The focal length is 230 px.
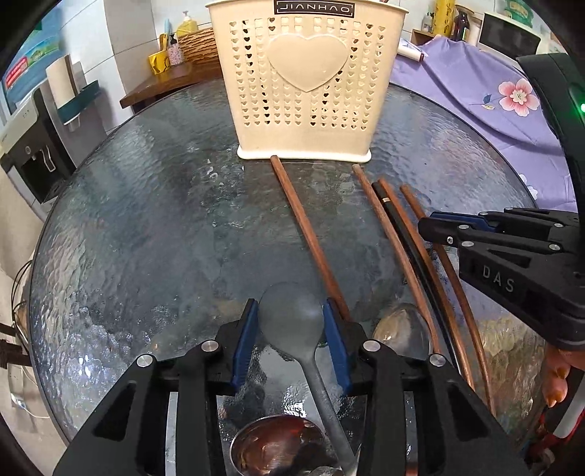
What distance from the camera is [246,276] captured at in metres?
0.144

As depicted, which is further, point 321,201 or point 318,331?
point 321,201

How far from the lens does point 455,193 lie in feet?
0.621

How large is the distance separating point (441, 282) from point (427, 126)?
274mm

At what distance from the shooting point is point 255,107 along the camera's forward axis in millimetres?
160

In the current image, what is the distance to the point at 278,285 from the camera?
136 millimetres

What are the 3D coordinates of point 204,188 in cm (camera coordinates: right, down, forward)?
(-8.0, -5.3, 18.9)

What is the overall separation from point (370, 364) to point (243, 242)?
4.65 inches

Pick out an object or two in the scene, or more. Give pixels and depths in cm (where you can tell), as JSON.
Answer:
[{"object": "glass table", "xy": [146, 219]}, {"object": "cream utensil holder", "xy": [307, 80], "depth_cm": 13.6}, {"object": "grey spoon", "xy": [292, 318], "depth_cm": 11.0}]

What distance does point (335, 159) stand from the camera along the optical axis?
202 millimetres

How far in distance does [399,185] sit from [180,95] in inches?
18.07

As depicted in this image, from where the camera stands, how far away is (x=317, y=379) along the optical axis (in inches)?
4.20

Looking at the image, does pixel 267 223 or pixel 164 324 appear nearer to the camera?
pixel 164 324

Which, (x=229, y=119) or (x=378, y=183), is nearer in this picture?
(x=378, y=183)

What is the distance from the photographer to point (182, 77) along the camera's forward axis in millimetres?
488

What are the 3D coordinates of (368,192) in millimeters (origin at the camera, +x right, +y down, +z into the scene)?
(64, -45, 178)

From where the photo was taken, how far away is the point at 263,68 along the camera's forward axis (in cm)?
12.7

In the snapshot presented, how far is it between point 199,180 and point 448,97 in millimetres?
748
